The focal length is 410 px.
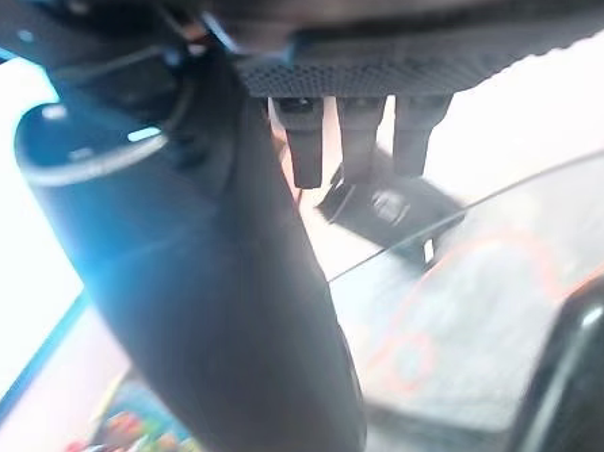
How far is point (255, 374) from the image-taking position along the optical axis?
0.10 meters

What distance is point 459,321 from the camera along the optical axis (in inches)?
14.31

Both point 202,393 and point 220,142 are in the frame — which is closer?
point 220,142

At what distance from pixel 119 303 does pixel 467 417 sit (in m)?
0.31

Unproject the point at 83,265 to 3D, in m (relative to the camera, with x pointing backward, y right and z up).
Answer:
(-0.078, -0.041, -0.007)

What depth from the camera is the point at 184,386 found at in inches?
3.75

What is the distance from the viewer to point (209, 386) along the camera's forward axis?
0.10 m

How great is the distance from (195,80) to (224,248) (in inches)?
1.22

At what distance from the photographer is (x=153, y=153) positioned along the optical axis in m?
0.07

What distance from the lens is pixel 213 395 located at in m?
0.10

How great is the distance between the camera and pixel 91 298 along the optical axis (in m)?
0.08

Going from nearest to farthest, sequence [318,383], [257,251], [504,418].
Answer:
[257,251] < [318,383] < [504,418]

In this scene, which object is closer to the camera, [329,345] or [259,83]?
[259,83]

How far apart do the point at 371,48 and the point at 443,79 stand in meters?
0.02

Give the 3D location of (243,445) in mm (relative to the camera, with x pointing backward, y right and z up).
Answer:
(-110, -15, -57)

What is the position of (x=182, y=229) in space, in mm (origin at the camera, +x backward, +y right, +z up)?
(-75, -22, 0)

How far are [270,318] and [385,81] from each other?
5.3cm

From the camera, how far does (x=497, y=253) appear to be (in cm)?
35.7

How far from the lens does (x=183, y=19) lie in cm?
5.3

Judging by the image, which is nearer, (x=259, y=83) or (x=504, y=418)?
(x=259, y=83)

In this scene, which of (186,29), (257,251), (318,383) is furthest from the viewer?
(318,383)

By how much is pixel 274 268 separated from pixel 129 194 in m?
0.03

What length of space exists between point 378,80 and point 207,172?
0.03 metres
